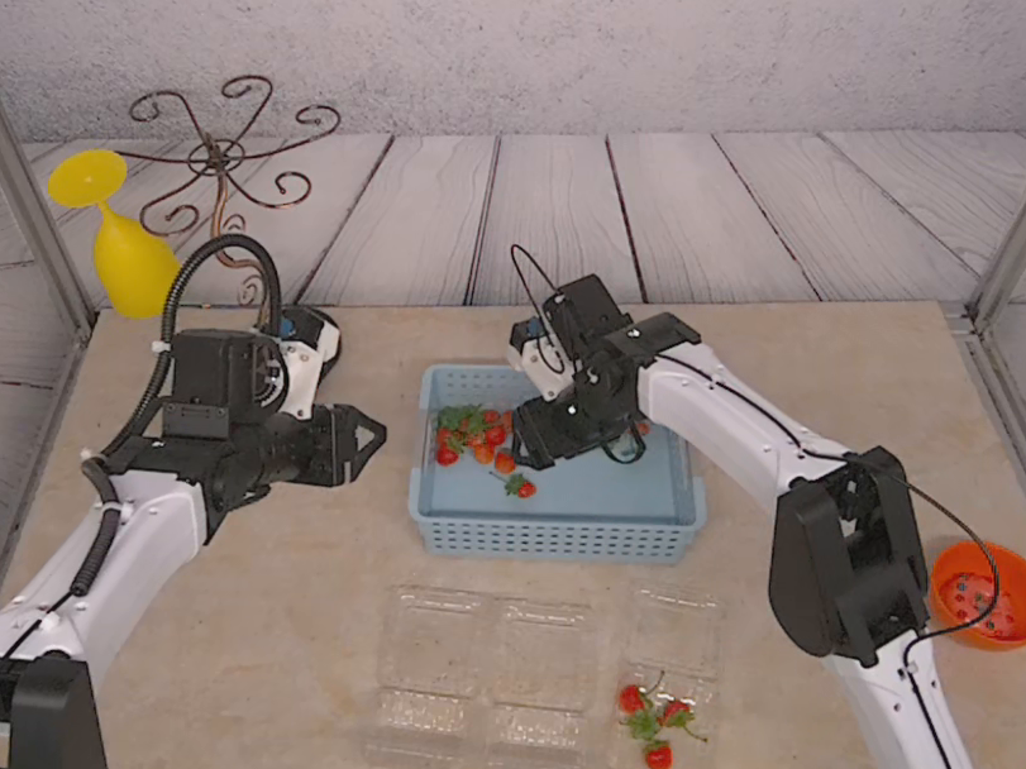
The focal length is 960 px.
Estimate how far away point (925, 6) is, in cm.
96.9
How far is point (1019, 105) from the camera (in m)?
1.049
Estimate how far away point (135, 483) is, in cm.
61.2
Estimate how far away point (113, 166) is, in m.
0.912
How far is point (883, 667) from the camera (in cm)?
64.4
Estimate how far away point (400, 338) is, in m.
1.224
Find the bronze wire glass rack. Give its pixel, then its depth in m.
(222, 159), 0.939 m
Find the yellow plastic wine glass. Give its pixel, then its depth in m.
(127, 258), 0.954 m
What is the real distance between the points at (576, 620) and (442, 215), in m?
0.507
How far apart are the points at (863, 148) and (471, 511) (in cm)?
60.8
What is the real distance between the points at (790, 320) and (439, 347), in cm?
45.4
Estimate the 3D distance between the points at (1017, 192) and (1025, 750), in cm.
63.5
